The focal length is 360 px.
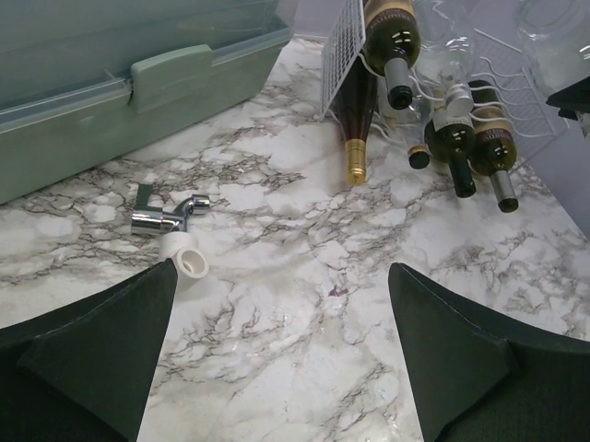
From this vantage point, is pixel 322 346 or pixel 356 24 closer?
pixel 322 346

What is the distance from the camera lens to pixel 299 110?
0.581m

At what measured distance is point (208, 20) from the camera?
0.367m

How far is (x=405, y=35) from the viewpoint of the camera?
46.4 centimetres

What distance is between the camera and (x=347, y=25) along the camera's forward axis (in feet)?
1.842

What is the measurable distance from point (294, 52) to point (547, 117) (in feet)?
1.804

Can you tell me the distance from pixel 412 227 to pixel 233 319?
0.302 m

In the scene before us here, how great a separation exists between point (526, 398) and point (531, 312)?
0.573m

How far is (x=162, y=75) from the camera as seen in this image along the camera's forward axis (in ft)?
1.106

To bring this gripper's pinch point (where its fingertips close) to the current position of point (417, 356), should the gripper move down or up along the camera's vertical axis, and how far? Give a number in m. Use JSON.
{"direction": "down", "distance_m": 0.024}

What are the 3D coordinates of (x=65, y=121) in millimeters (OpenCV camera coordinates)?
(-197, -89, 304)

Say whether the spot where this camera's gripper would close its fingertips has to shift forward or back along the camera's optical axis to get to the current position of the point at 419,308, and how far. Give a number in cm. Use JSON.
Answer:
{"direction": "back", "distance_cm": 3.5}

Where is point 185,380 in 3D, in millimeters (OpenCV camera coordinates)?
(-102, 141, 325)

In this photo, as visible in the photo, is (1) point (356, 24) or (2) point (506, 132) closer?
(1) point (356, 24)

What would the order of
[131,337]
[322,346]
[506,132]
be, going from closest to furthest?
[131,337], [322,346], [506,132]

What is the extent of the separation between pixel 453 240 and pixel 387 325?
202 millimetres

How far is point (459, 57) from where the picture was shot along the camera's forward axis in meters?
0.503

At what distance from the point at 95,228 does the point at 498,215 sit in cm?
61.8

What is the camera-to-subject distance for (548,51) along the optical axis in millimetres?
493

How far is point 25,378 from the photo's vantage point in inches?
2.63

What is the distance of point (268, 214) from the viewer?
17.88 inches

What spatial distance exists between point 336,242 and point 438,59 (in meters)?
0.300

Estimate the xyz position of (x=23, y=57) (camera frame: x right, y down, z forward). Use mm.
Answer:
(-199, -122, 259)

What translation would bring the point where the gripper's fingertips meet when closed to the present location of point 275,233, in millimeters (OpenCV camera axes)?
(-21, -9, 293)

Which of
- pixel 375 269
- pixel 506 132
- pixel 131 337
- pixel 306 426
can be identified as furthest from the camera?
pixel 506 132

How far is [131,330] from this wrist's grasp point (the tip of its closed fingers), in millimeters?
61

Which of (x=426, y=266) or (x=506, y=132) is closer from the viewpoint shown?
(x=426, y=266)
